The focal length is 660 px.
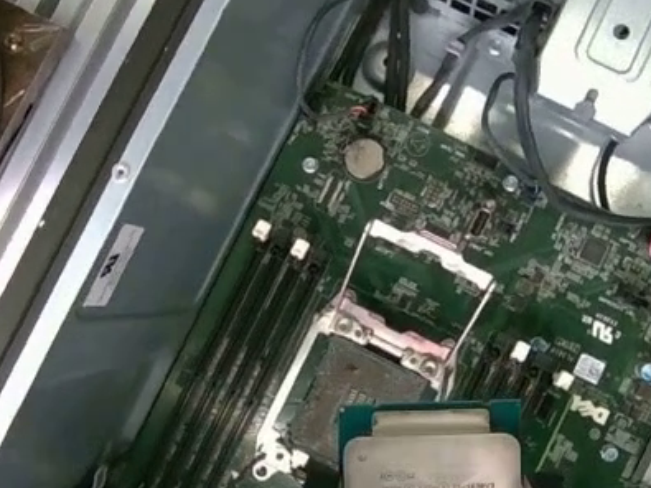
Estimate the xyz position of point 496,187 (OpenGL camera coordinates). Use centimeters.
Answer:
(8.6, 2.8, -32.0)

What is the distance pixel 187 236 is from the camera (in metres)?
0.275

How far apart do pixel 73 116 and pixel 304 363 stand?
7.41 inches

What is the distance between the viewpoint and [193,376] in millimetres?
329

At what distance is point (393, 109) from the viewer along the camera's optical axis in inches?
13.00

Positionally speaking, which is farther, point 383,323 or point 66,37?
point 66,37

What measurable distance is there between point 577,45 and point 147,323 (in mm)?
205

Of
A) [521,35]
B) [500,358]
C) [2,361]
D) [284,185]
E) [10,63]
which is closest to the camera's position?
[2,361]

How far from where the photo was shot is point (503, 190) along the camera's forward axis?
320mm

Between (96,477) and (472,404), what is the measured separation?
213mm

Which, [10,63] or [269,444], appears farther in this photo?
[10,63]

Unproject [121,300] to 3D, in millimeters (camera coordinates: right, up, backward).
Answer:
(-73, -21, -246)

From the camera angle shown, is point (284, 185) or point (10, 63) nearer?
point (284, 185)

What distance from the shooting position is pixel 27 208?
37.5 centimetres

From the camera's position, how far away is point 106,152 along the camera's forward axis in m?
0.188

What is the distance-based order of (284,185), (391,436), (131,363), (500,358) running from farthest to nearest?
(284,185) → (500,358) → (131,363) → (391,436)

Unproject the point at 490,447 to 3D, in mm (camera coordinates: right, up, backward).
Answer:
(40, -49, -154)

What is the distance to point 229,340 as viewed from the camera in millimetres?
328

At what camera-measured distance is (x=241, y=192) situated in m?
0.316

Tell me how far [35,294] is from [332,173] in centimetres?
17.3

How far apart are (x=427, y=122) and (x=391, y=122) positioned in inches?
0.92

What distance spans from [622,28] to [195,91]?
0.531 ft

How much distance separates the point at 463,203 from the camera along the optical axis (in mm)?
322
